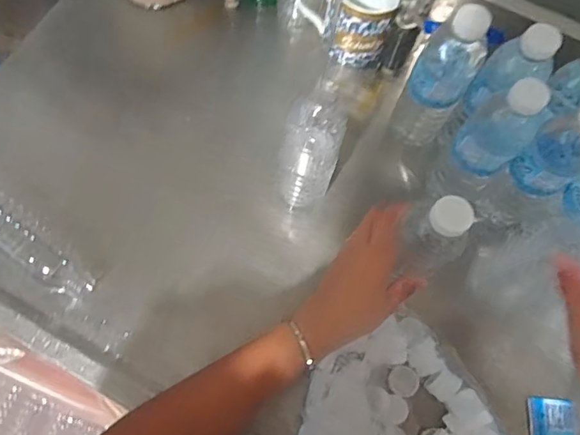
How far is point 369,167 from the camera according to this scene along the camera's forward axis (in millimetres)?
636

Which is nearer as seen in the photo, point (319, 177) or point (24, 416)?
point (319, 177)

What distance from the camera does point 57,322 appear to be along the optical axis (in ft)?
1.78

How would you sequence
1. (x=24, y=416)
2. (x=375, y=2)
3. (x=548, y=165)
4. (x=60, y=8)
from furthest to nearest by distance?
(x=24, y=416) > (x=60, y=8) > (x=375, y=2) > (x=548, y=165)

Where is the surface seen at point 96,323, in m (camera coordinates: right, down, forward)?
(-0.216, 0.119, 0.538)

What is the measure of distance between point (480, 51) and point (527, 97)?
0.300 feet

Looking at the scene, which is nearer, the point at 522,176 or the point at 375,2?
the point at 522,176

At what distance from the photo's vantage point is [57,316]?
1.784ft

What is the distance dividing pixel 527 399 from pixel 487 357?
0.06m

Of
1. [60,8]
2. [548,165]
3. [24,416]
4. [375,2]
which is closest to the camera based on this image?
[548,165]

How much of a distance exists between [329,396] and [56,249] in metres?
0.34

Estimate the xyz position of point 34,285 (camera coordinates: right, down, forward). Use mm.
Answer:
(-281, 76, 530)

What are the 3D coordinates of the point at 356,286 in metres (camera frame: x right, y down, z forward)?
(0.058, 0.063, 0.447)

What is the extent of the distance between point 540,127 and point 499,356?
247 mm

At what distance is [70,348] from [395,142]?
0.46 meters

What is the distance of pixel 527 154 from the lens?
20.05 inches

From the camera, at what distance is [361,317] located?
0.44m

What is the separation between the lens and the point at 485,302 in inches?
22.07

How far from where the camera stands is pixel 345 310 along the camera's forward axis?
0.44 metres

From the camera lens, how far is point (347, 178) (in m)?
0.63

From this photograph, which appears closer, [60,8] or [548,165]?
[548,165]

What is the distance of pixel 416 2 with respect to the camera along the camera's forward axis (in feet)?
1.80

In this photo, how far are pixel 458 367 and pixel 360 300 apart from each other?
17.5cm
